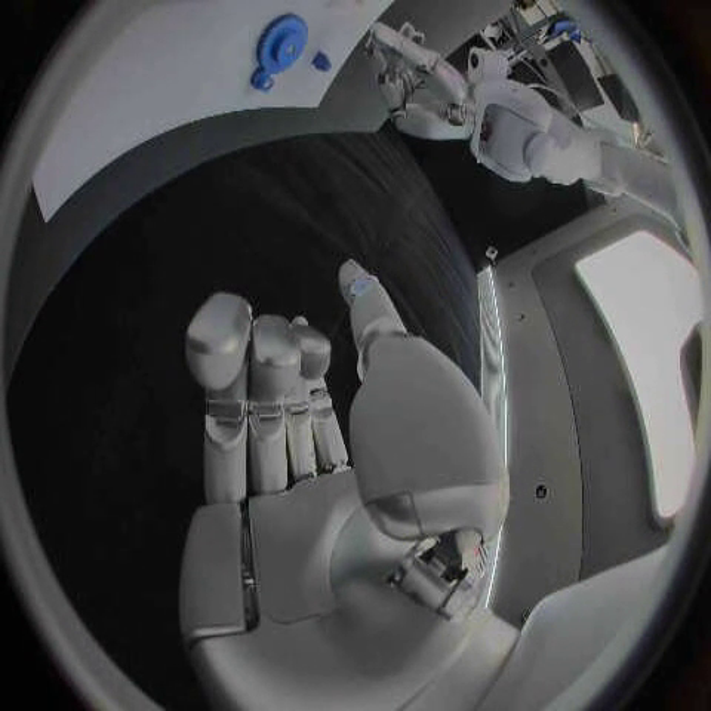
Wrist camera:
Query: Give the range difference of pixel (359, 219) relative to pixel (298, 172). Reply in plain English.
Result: Behind pixel (298, 172), at a greater camera distance, sits pixel (359, 219), by 20.1 cm.
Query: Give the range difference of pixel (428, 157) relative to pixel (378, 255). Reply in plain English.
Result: Behind pixel (378, 255), at a greater camera distance, sits pixel (428, 157), by 87.0 cm.
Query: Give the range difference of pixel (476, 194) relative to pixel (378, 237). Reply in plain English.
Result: Behind pixel (378, 237), at a greater camera distance, sits pixel (476, 194), by 83.3 cm.
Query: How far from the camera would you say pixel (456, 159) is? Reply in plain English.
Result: The distance between the lens and pixel (456, 159) is 171.0 cm.
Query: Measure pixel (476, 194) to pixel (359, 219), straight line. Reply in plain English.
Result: The estimated distance from pixel (359, 219) to pixel (476, 194) is 203.2 cm.
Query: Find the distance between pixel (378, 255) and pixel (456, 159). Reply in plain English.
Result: The real-world distance between pixel (378, 255) and pixel (456, 159) is approximately 193.4 cm.
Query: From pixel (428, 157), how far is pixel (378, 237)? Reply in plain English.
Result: The straight-line distance between pixel (428, 157) and pixel (378, 237) is 182.6 cm.
